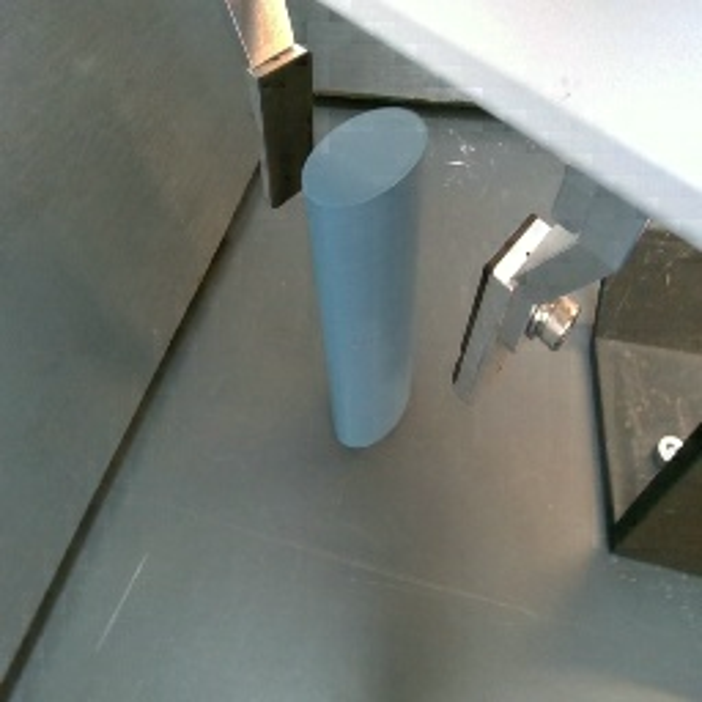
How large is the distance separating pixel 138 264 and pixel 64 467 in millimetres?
81

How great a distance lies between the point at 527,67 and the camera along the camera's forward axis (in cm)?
6.8

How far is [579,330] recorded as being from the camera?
0.214 meters

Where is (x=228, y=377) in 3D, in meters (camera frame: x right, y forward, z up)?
(-0.058, 0.217, -0.009)

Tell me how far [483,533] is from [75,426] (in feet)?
0.573

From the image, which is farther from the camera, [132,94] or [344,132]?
[132,94]

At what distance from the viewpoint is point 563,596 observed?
0.517 feet

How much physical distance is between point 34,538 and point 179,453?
5.9 cm

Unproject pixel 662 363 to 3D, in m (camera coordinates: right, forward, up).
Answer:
(0.146, 0.194, -0.003)

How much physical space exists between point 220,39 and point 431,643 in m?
0.297

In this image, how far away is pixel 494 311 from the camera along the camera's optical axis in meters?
0.111

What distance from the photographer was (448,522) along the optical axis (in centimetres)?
17.4

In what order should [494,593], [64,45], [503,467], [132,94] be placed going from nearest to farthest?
[494,593], [503,467], [64,45], [132,94]

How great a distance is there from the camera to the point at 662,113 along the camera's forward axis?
0.200 ft

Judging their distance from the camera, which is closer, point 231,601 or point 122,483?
point 231,601

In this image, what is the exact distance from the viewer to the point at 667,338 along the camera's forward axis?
0.645ft

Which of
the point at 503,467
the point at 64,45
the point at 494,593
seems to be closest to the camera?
the point at 494,593

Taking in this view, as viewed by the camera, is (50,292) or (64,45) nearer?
(50,292)

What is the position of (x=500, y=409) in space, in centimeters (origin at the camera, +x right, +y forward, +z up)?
(7.2, 19.7, -1.9)

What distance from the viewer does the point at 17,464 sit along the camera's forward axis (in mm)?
166

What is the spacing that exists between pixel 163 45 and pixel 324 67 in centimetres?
12.2

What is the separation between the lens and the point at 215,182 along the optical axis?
0.263m

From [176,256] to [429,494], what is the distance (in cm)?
16.2
